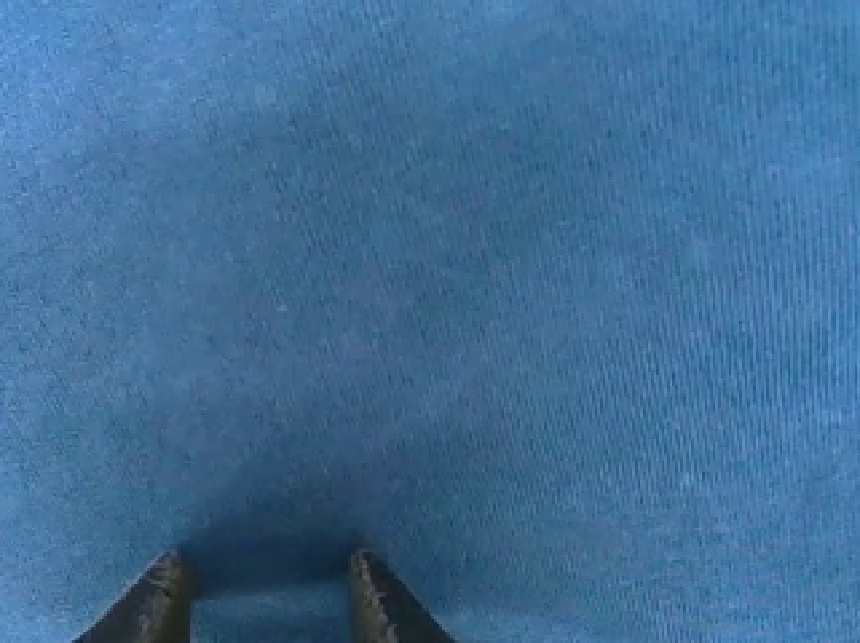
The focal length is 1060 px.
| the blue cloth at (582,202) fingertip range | 6.6 centimeters. |
